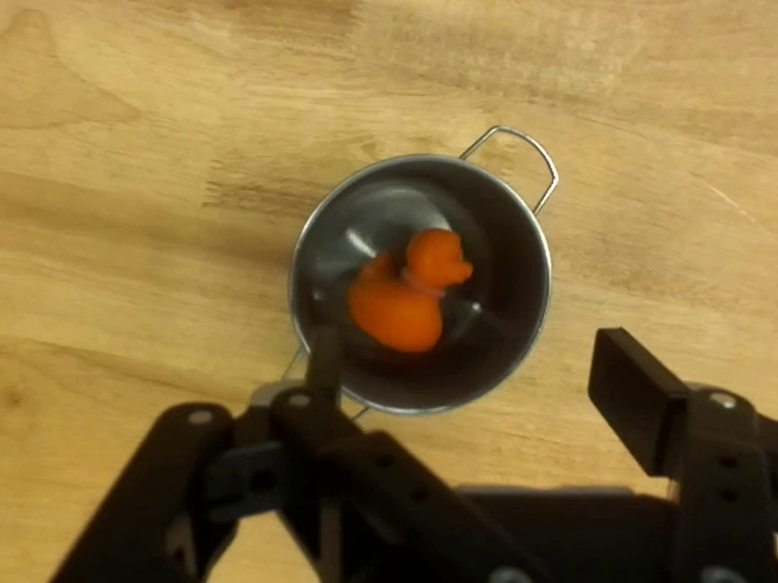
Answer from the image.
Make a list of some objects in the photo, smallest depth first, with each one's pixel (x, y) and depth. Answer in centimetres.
orange rubber duck: [401, 311], 24.2 cm
metal pot: [493, 321], 25.8 cm

